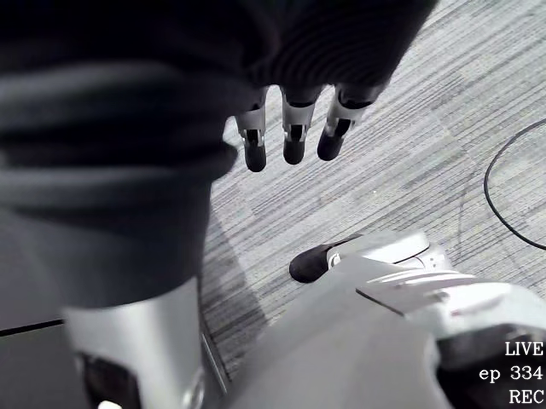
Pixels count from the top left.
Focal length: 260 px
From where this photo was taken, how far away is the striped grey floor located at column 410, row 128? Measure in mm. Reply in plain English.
From where the picture was taken, the striped grey floor located at column 410, row 128 is about 592 mm away.
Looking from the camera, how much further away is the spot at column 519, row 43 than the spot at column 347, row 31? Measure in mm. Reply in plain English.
Compared with the spot at column 347, row 31, the spot at column 519, row 43 is farther from the lens by 508 mm.
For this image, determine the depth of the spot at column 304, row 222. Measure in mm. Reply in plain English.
The estimated depth of the spot at column 304, row 222 from the camera is 611 mm.
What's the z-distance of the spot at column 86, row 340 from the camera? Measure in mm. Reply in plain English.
The spot at column 86, row 340 sits 66 mm from the camera.
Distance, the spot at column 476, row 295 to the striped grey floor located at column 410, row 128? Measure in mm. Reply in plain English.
The Euclidean distance from the spot at column 476, row 295 to the striped grey floor located at column 410, row 128 measures 583 mm.
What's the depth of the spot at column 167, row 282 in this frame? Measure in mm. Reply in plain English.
Relative to the camera, the spot at column 167, row 282 sits at a depth of 61 mm.
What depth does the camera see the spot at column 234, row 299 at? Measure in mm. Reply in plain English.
The depth of the spot at column 234, row 299 is 622 mm.
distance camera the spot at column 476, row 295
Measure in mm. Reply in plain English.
The distance from the camera to the spot at column 476, row 295 is 110 mm.
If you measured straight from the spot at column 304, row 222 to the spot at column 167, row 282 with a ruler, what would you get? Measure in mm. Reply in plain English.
Taking depth into account, the spot at column 304, row 222 and the spot at column 167, row 282 are 562 mm apart.
